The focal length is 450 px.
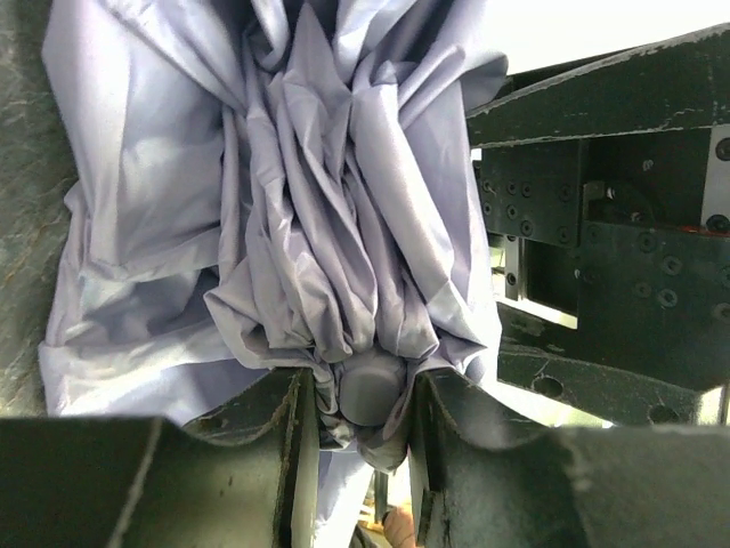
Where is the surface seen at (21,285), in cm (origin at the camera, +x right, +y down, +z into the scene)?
(-8.9, 0.3, 11.2)

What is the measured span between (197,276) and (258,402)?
6.9 centimetres

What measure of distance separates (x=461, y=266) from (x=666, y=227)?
0.063 metres

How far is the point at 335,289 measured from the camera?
0.110m

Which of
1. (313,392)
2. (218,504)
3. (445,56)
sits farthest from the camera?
(445,56)

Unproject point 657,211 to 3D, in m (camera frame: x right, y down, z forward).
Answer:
(0.085, -0.019, 0.132)

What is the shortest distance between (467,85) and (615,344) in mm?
91

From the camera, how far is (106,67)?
99mm

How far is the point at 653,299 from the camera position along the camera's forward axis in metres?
0.132

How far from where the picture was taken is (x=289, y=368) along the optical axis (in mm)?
104

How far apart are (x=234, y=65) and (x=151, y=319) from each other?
0.075m

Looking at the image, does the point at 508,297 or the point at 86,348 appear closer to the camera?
the point at 86,348

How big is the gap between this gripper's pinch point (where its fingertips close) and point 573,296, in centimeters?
7.8

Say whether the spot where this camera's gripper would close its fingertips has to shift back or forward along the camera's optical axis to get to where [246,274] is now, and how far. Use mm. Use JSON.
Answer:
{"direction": "back", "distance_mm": 30}

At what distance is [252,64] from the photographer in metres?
0.114

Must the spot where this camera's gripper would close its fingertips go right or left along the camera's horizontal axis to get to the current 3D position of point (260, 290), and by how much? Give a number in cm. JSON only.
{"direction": "left", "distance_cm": 2.6}

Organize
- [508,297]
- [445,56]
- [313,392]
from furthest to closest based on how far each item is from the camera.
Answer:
[508,297], [445,56], [313,392]

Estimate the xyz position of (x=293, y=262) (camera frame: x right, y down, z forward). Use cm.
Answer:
(-1.9, -0.3, 10.8)

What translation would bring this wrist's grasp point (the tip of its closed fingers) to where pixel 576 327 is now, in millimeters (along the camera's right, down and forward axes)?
(72, -2, 3)

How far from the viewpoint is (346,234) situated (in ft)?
0.366

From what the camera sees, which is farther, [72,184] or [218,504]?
[72,184]

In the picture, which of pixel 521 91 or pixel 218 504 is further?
pixel 521 91

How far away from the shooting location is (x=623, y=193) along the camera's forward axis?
0.138 metres

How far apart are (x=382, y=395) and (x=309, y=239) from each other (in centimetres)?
4.4

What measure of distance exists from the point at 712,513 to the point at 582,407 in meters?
0.126

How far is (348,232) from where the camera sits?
0.363 feet

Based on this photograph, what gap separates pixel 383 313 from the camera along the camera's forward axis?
0.363 ft
